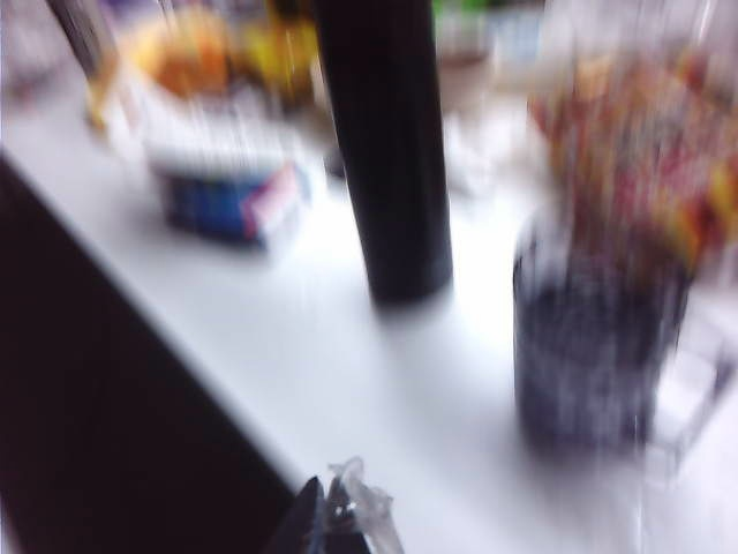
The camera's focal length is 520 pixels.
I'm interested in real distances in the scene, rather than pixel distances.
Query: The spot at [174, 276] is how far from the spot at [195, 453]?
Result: ~156 millimetres.
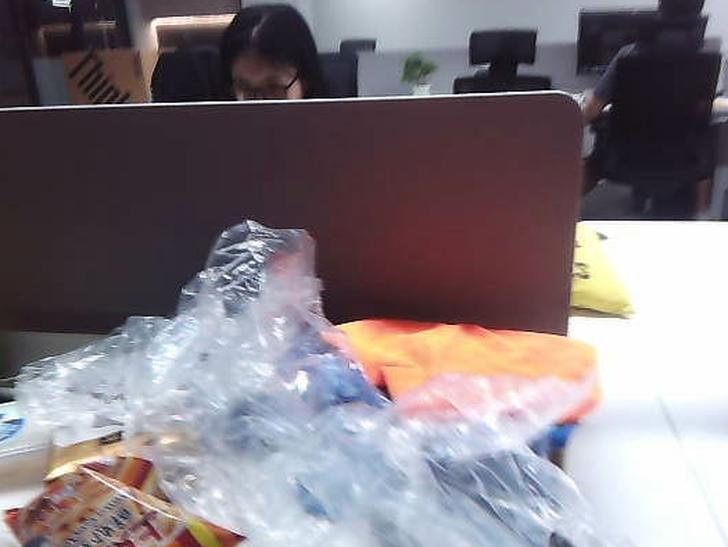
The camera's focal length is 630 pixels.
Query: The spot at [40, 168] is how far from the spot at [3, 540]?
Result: ~451 millimetres.
